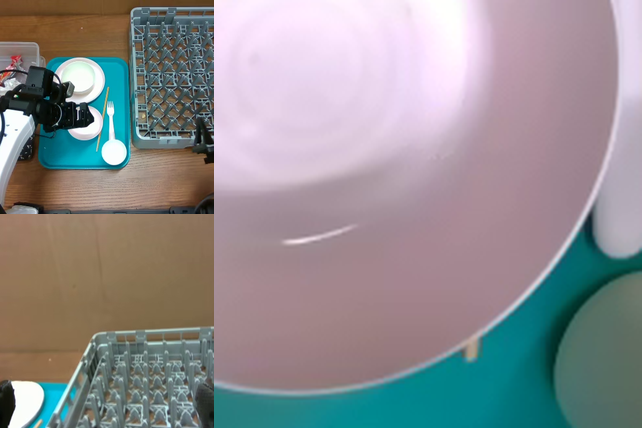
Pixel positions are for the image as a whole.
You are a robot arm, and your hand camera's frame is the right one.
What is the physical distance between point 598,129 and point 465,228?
0.139 ft

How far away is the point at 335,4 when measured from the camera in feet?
0.652

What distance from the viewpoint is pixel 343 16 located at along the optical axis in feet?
0.657

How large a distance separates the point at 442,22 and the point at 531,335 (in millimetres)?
99

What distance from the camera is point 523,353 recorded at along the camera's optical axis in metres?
0.256

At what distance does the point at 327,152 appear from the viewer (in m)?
0.209

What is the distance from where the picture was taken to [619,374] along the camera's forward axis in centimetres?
22.7

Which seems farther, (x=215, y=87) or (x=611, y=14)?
(x=215, y=87)

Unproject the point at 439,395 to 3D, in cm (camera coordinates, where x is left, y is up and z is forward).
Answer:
(-0.4, -5.2, 24.9)

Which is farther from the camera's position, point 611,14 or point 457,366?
point 457,366

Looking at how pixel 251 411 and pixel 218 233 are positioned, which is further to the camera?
pixel 251 411

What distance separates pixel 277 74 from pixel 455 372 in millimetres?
101

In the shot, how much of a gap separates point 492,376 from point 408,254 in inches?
2.51

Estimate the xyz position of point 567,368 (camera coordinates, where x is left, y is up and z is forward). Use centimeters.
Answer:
(-4.2, -4.6, 25.1)

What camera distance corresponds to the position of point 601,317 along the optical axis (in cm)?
24.6

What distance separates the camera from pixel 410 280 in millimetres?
202

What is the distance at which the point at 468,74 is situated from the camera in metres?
0.214

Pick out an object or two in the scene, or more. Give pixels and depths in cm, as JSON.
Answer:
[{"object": "bowl", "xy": [304, 77], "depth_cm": 20.1}]
